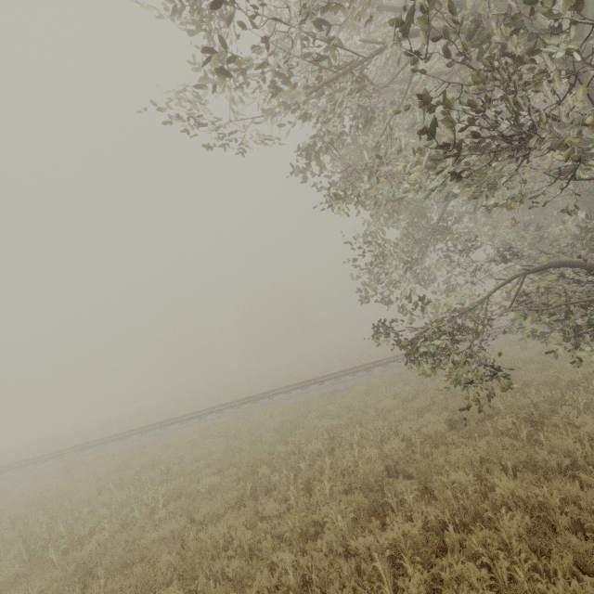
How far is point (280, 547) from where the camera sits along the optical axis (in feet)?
19.0

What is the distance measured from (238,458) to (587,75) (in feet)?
43.6

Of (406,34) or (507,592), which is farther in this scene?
(507,592)

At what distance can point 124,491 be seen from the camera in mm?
10250

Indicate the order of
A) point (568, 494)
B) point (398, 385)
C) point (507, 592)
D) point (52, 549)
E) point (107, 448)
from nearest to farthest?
point (507, 592) < point (568, 494) < point (52, 549) < point (398, 385) < point (107, 448)

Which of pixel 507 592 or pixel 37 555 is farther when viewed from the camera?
pixel 37 555

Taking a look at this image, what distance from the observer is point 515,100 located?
139 inches

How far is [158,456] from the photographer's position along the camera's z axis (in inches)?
513

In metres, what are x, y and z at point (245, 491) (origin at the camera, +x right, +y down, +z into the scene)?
(-1.32, 4.97, 7.60)

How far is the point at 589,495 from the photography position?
4504 millimetres

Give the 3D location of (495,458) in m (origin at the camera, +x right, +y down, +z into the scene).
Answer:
(4.37, 3.55, 6.54)

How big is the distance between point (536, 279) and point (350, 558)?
7.59 metres

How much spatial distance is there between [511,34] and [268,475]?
10.1 meters

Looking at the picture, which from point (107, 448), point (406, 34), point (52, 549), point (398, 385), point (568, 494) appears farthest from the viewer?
point (107, 448)

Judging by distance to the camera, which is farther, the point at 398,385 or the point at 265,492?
the point at 398,385

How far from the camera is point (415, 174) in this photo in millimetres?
5129

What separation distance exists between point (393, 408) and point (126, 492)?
9729mm

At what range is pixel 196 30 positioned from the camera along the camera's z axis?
479 centimetres

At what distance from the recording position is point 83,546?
728 centimetres

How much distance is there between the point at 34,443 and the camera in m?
30.8
